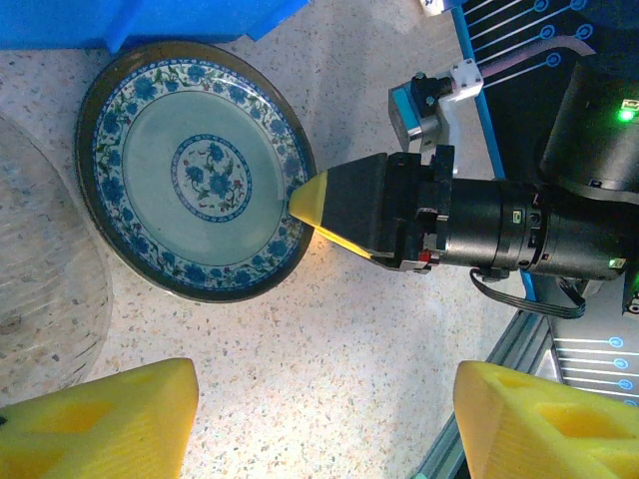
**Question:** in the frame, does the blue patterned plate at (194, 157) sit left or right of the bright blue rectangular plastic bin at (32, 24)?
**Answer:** right

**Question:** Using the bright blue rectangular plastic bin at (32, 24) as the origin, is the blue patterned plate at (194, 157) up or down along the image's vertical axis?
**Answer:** down

